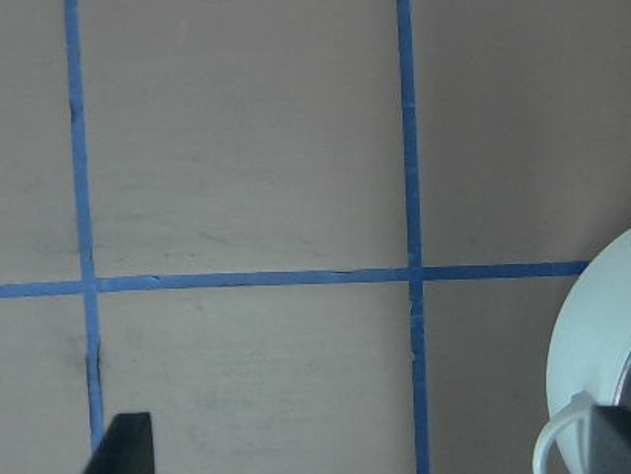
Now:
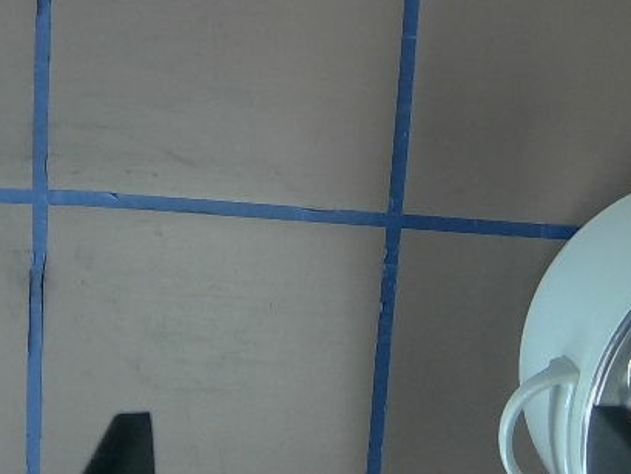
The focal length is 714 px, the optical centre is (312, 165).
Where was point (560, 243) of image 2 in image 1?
[572, 279]
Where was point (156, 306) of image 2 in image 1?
[204, 377]
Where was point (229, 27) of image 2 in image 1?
[245, 114]
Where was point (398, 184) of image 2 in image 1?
[415, 240]
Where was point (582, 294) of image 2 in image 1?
[594, 328]
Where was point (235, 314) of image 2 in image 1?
[277, 376]
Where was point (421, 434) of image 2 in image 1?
[465, 473]
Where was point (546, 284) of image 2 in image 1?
[563, 320]
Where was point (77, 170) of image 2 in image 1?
[121, 258]
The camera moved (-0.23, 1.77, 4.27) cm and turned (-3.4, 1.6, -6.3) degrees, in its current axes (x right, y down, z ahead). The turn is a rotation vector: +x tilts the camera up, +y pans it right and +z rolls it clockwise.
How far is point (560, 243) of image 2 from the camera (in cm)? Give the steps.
In image 1: (572, 279)
Lens distortion: small
Without the rotation = (572, 279) rotated by (3.4, -1.6, 6.3) degrees = (536, 261)
Parallax in x = 536 − 560 = -24 px
Pixels from centre = 536 − 312 = 224 px
Depth = (focal length × move right − pixels from centre × move ahead) ÷ parallax = (714 × (-0.23) − 224 × 4.27) ÷ (-24) = (-164.22 − 956.48) ÷ (-24) = -1120.7 ÷ (-24) = 46.7 cm
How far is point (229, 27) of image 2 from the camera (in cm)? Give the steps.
In image 1: (245, 114)
Lens distortion: small
Without the rotation = (245, 114) rotated by (3.4, -1.6, 6.3) degrees = (233, 63)
Parallax in y = 63 − 27 = 36 px
Pixels from centre = 63 − 165 = -102 px
Depth = (focal length × move down − pixels from centre × move ahead) ÷ parallax = (714 × 1.77 − (-102) × 4.27) ÷ 36 = (1263.78 − (-435.54)) ÷ 36 = 1699.32 ÷ 36 = 47.2 cm
